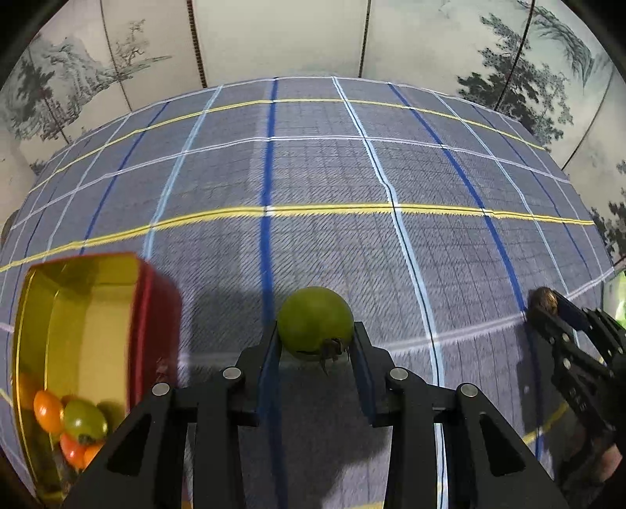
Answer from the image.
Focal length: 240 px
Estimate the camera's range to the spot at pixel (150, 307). 10.5 cm
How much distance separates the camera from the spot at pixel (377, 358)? 8.2 cm
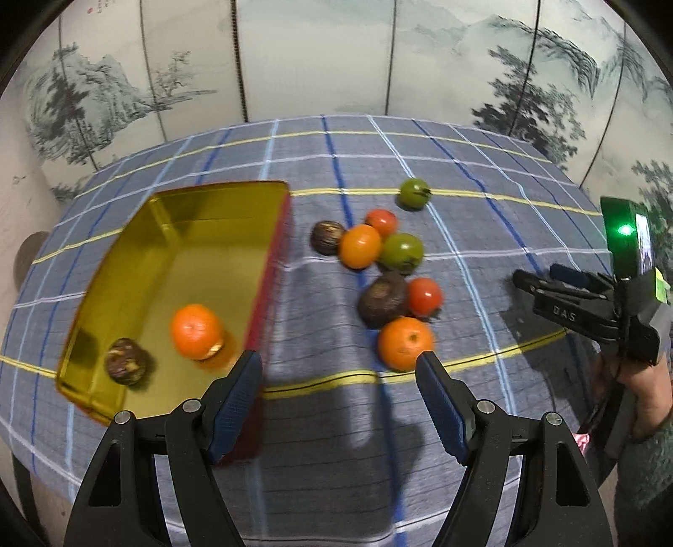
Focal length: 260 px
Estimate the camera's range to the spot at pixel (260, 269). 22.9 cm
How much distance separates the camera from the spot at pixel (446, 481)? 12.4 cm
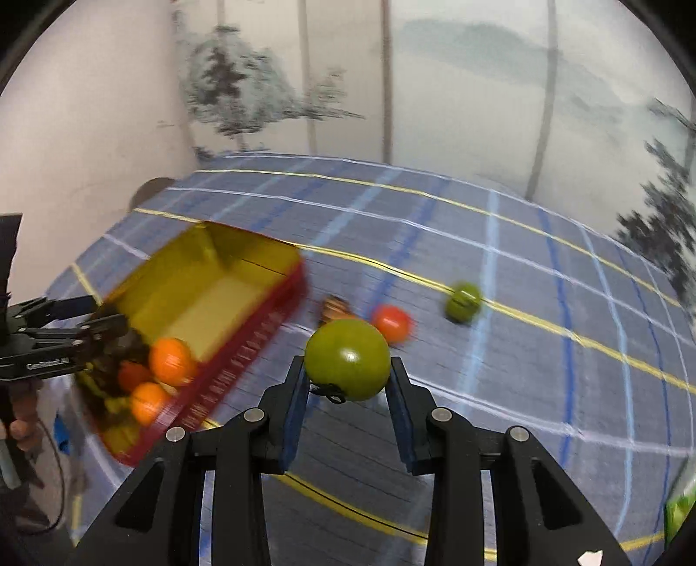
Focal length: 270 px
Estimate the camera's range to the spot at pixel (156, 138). 120.4 cm
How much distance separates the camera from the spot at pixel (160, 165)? 131.7 cm
